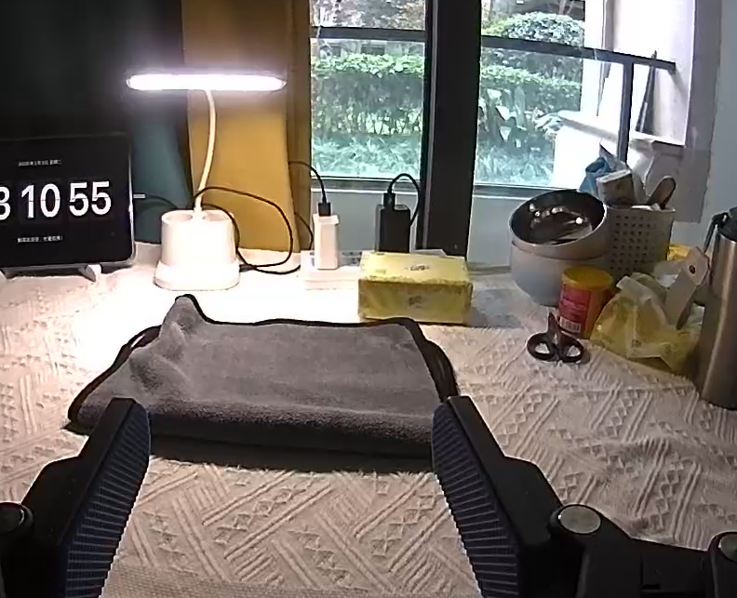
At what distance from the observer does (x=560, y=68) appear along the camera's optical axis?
2548mm

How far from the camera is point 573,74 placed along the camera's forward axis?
2.562 meters

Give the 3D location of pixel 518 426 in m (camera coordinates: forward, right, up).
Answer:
(0.444, 0.122, -0.103)

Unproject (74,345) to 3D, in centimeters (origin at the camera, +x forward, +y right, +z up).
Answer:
(50.6, -28.3, -4.9)

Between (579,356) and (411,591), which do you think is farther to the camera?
(579,356)

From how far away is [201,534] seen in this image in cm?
31.9

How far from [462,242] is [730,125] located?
78.65 inches

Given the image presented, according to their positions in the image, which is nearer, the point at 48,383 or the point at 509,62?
the point at 48,383

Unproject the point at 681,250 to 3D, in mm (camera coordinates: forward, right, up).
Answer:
(698, 430, 57)

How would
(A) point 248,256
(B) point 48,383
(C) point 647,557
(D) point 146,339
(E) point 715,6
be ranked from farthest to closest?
1. (E) point 715,6
2. (A) point 248,256
3. (D) point 146,339
4. (B) point 48,383
5. (C) point 647,557

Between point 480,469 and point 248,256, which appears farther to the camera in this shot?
point 248,256

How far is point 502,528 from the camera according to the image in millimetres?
83

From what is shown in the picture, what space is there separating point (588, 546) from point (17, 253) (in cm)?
73.5

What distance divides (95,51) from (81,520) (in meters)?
0.731

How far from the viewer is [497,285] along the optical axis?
0.718 m

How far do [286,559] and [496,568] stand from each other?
0.259m

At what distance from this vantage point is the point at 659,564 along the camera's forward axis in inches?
2.96

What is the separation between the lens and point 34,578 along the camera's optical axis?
0.063m

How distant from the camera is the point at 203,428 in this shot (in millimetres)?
394

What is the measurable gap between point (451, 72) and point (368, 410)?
541mm

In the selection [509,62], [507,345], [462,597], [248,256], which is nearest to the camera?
[462,597]

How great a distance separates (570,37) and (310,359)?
2.843 m

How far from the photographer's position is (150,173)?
2.323 feet
